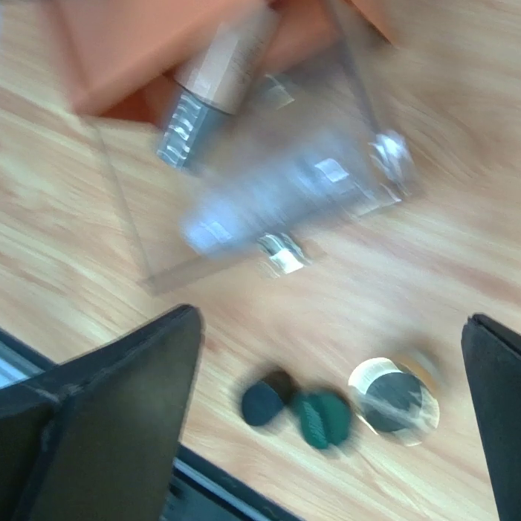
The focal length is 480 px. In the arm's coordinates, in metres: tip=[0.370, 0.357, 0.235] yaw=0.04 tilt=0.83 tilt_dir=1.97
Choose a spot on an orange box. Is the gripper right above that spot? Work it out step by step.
Orange box: pixel (127, 39)
Spot straight below the gripper: (441, 255)
Error right in the image ≈ -0.140 m
Error up in the image ≈ 0.124 m
Image right, in the arm's axes = (cos(yaw), sin(yaw)) = (cos(0.04), sin(0.04)) = (0.999, 0.040)
Image up, in the arm's axes = (-sin(yaw), cos(yaw)) = (-0.040, 0.999)
Move = error right × image right + error up × image up = -0.140 × (0.999, 0.040) + 0.124 × (-0.040, 0.999) = (-0.145, 0.118) m
Goal = tip + move = (0.370, 0.357) + (-0.145, 0.118) = (0.225, 0.475) m
Distance to move = √((-0.145)² + 0.118²) = 0.187 m
Lined up (within 0.02 m)? 0.187 ≥ 0.02, so no
